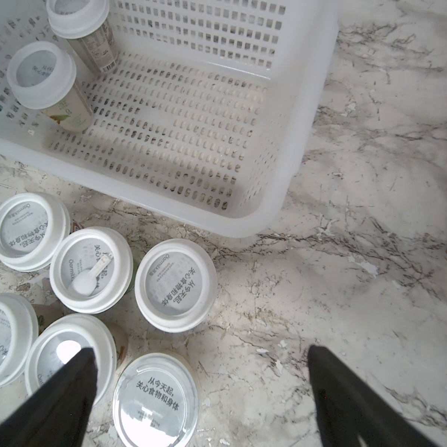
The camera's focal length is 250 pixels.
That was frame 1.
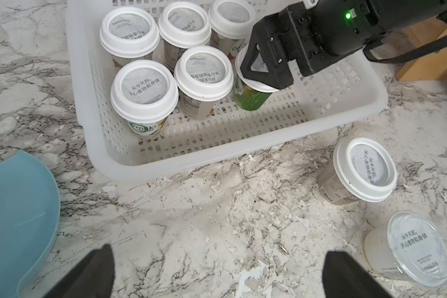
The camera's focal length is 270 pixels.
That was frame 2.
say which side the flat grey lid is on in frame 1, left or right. left
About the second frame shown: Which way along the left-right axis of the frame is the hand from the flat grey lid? left
